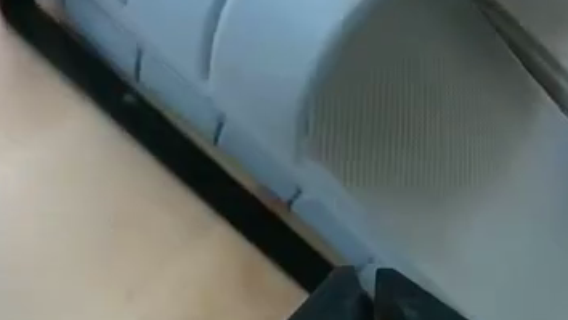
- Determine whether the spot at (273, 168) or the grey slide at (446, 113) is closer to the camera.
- The spot at (273, 168)
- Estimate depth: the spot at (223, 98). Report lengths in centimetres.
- Around 12.7 cm
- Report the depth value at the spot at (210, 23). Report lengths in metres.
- Around 0.121 m
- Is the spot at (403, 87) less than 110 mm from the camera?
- No
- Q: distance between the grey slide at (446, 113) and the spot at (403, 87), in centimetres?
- Around 1.6 cm
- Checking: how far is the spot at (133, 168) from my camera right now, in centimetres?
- Around 12.3 cm
